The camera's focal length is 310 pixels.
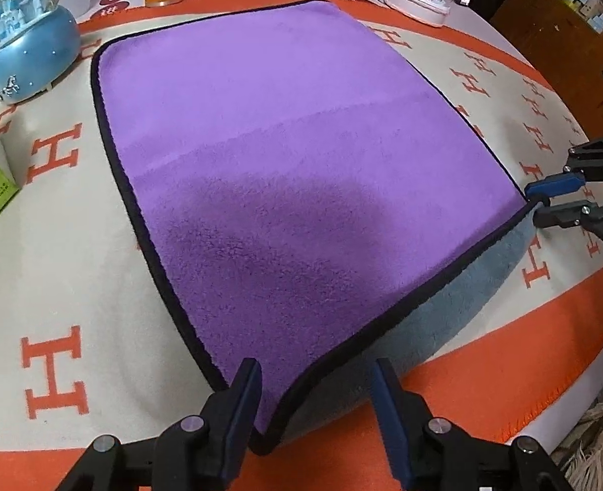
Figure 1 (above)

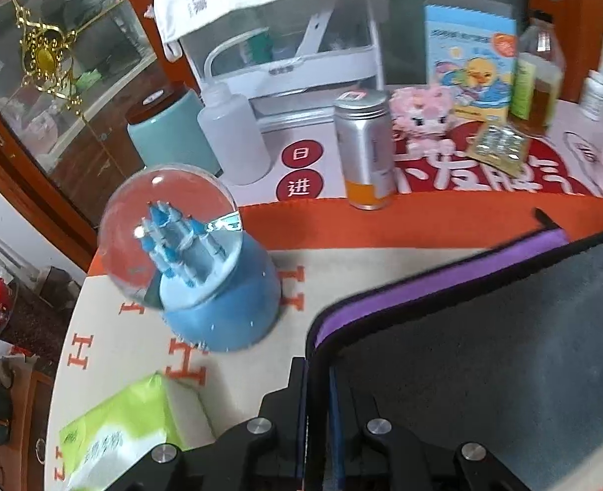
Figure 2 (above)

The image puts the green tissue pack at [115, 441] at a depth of 0.148m.
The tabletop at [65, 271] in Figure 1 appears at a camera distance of 0.130m.
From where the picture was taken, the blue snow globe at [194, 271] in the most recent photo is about 0.193m away.
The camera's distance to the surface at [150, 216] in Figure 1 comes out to 0.148m.
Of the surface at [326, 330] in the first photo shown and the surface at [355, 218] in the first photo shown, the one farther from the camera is the surface at [355, 218] in the first photo shown.
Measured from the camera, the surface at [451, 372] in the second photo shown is 0.154m away.
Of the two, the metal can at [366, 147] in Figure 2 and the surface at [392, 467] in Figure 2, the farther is the metal can at [366, 147] in Figure 2.
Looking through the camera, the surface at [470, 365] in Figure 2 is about 0.156m away.
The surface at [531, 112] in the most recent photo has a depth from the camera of 0.307m.
